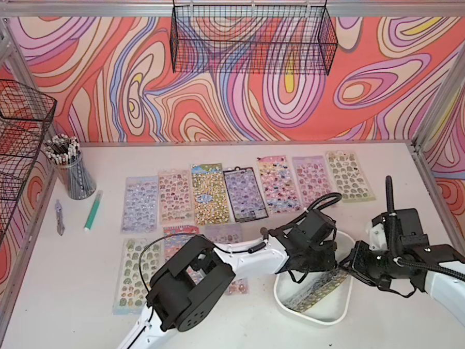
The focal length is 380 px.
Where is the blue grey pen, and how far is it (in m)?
(58, 208), 1.054 m
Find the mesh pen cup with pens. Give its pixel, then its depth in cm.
(63, 152), 96.5 cm
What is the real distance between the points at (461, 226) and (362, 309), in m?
0.421
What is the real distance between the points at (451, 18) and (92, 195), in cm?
106.5
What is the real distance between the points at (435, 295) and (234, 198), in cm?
60.1
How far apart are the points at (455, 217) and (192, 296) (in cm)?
88.9
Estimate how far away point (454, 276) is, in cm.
55.8
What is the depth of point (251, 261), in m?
0.638
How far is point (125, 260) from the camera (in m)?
0.969
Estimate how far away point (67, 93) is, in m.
1.114
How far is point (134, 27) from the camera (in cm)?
97.4
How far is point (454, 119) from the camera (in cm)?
109.6
